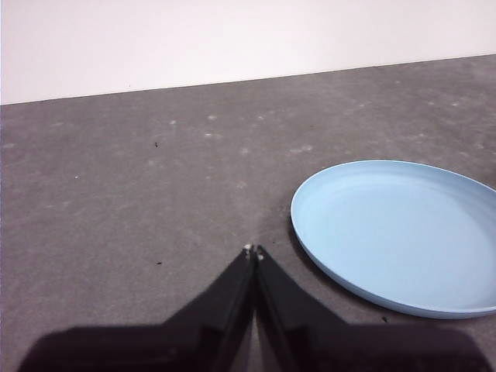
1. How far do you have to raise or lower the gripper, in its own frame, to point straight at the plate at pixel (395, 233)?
Down by 8.0 centimetres
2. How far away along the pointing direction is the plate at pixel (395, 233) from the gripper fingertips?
Approximately 16.9 centimetres
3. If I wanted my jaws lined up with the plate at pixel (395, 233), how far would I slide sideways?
Right by 12.8 centimetres
